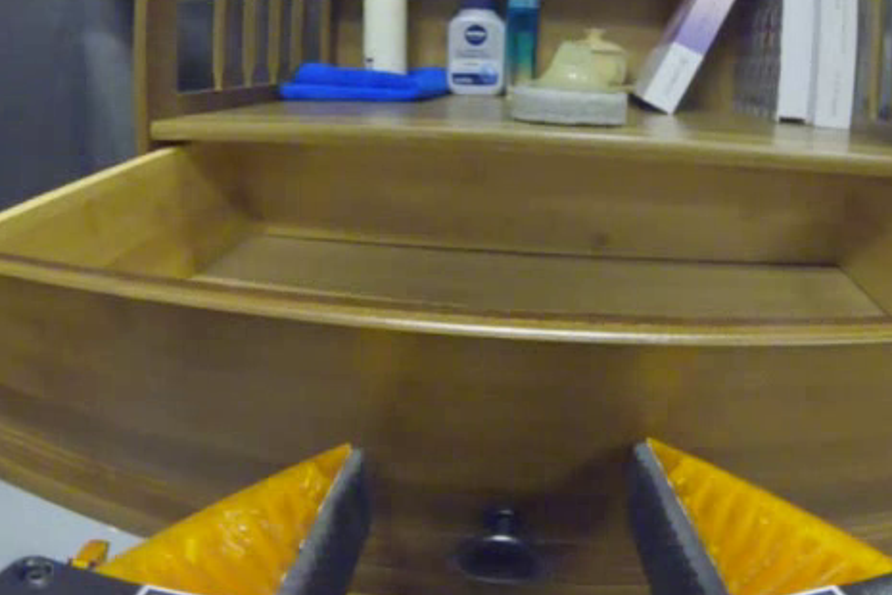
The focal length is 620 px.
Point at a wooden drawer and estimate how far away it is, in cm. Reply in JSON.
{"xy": [520, 392], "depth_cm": 13.1}
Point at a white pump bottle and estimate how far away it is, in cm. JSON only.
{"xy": [388, 4], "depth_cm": 60.1}
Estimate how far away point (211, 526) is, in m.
0.094
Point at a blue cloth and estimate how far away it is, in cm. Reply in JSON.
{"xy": [359, 85], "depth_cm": 55.4}
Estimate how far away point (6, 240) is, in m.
0.207
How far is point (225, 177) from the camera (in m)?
0.436
